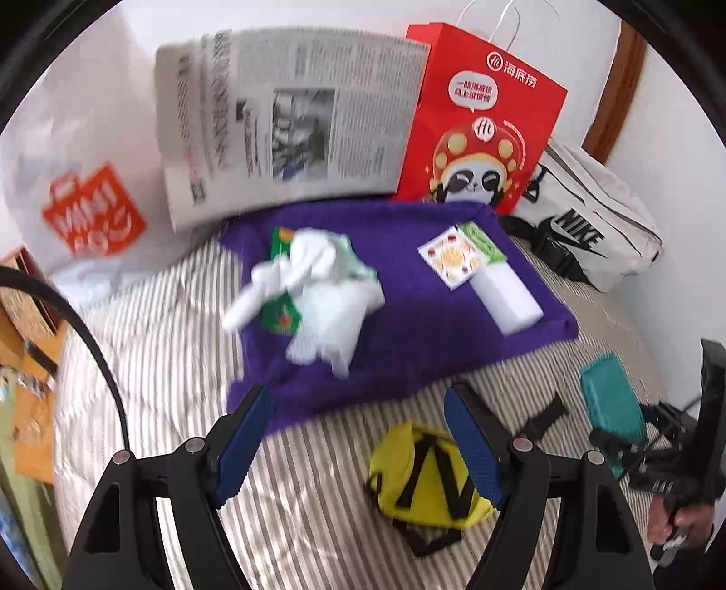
**what depth is the newspaper at column 291, row 123 at
[metres] No need to be exact. Format: JSON**
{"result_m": 0.22}

**what depth is the surface at column 459, row 431 at
[metres] No need to be exact. Format: JSON**
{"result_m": 0.09}

**what depth is the surface at column 331, row 210 at
[metres] No need to be exact. Format: JSON**
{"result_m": 0.30}

**what depth is the surface at column 401, row 469 at
[metres] No need to be exact. Format: JSON**
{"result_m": 0.16}

**what depth is the surface at column 454, row 137 at
[metres] No need to be exact. Format: JSON**
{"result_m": 0.28}

